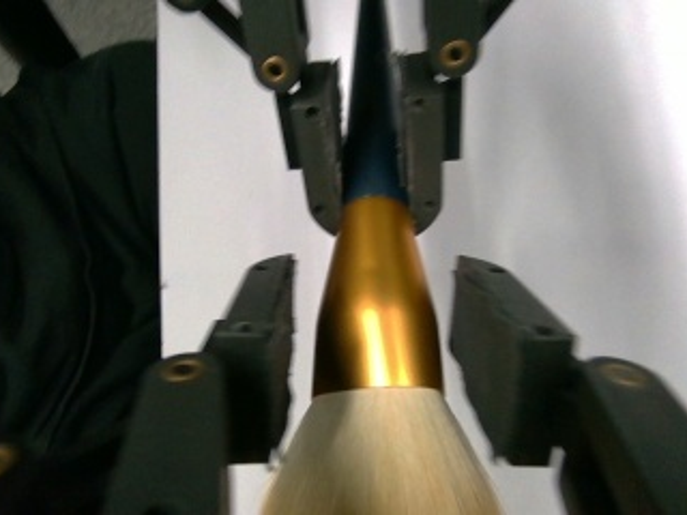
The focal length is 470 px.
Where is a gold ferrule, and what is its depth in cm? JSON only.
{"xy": [376, 333], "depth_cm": 7.7}
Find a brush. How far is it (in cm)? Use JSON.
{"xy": [381, 458], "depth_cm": 6.4}
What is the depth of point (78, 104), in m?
0.314
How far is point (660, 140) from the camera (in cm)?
20.1
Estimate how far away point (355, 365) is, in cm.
7.5
